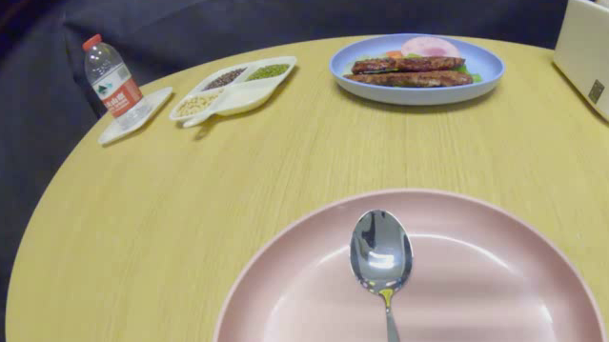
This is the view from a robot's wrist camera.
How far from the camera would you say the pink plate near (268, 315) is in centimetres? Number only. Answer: 14.9
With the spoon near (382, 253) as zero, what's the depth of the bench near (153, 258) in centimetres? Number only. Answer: 6.3
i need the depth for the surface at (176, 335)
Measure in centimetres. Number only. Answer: 16.3
